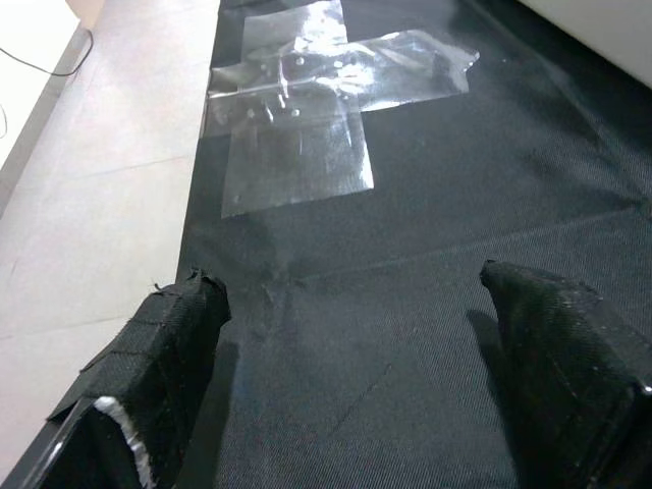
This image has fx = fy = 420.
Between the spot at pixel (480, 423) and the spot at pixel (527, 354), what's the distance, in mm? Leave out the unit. 25
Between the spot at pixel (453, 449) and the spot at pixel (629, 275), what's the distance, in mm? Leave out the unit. 72
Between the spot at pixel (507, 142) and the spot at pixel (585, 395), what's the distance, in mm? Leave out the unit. 123
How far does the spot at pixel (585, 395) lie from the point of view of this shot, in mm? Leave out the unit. 65
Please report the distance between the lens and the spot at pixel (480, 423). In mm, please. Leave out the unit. 97
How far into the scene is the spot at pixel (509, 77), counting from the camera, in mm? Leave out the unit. 189
